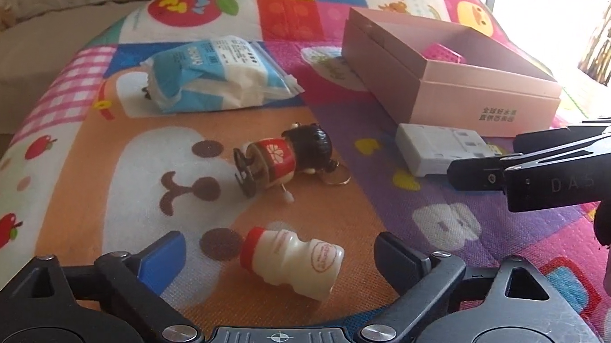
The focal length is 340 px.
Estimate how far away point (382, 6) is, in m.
0.55
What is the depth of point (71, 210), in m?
0.17
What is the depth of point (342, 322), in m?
0.14
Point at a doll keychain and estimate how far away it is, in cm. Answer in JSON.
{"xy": [287, 159], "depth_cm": 20.2}
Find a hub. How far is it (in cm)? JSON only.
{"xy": [435, 147], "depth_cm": 22.9}
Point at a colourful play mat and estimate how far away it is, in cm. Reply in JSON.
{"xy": [106, 145], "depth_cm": 23.3}
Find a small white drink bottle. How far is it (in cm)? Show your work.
Position in the image: (296, 264)
Edges: (282, 285), (298, 236)
Apparent size = √((298 - 282)² + (285 - 236)²) = 52 px
Real size ≈ 2.3 cm
Distance = focal length · real size / apparent size = 340 · 2.3 / 52 = 15.0 cm
